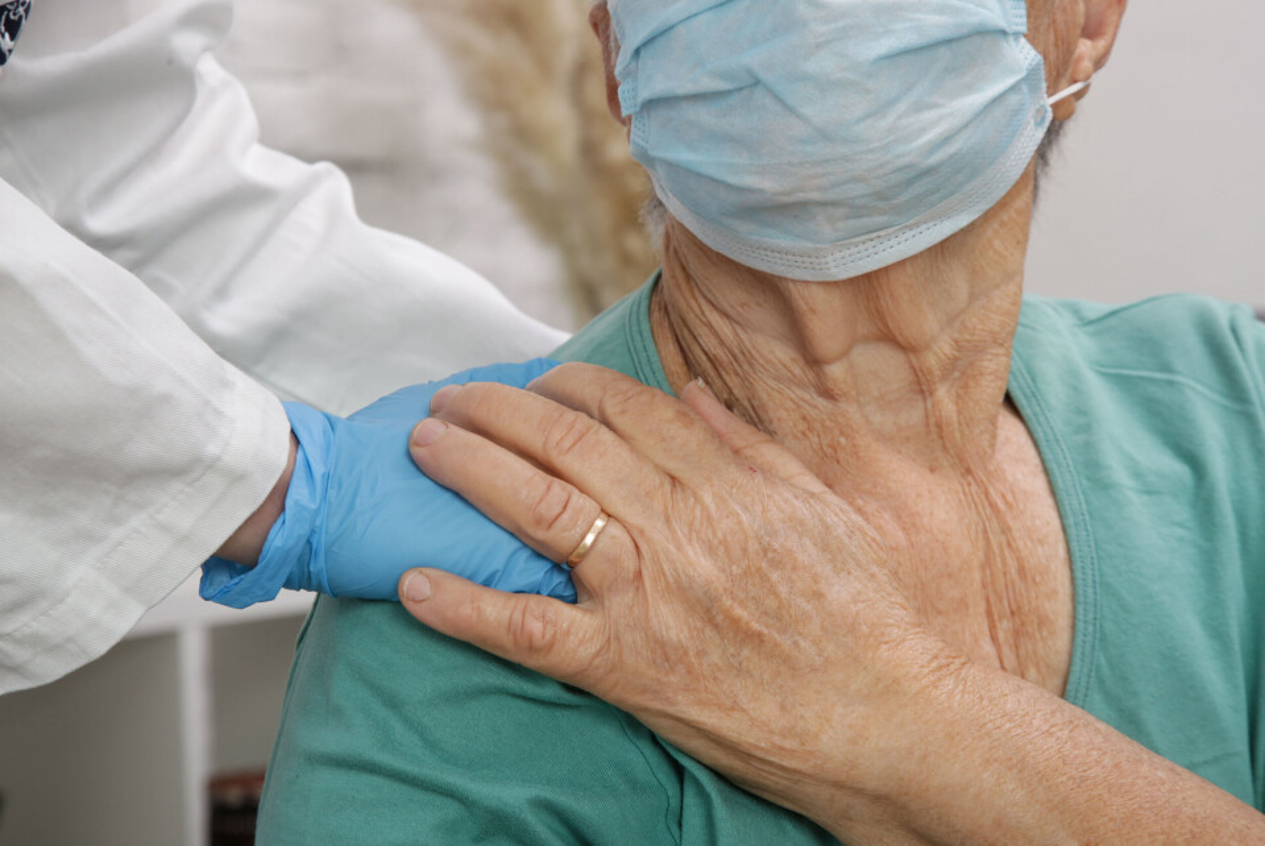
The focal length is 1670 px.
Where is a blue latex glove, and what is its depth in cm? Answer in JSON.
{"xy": [381, 511], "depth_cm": 53.5}
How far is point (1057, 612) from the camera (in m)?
0.616
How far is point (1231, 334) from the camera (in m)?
0.692
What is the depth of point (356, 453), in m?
0.552
